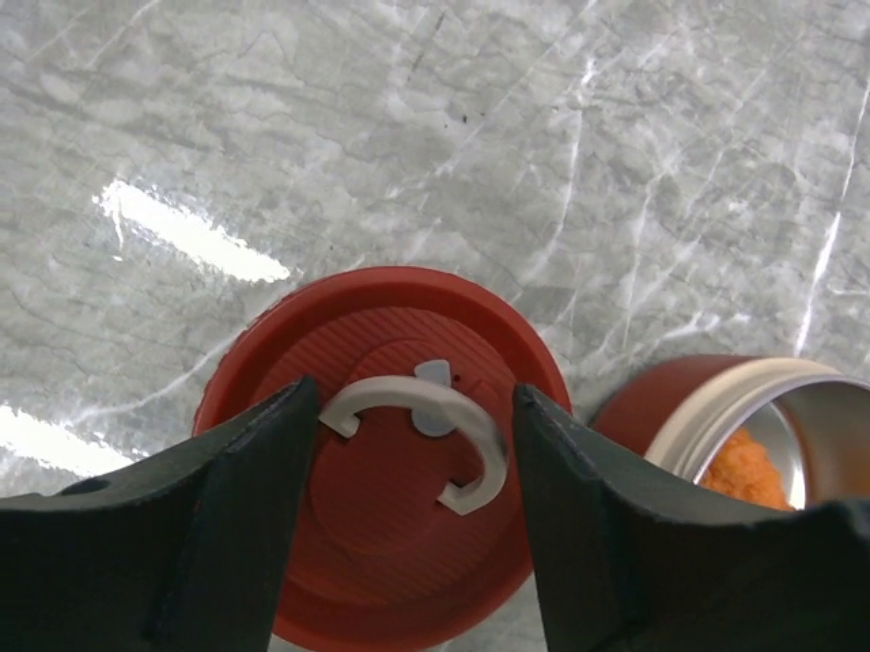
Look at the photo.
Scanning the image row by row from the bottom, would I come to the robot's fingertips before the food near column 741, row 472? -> No
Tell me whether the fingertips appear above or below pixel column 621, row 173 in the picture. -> Below
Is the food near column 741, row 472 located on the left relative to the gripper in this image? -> No
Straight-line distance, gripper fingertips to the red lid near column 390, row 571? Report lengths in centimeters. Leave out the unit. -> 5.9
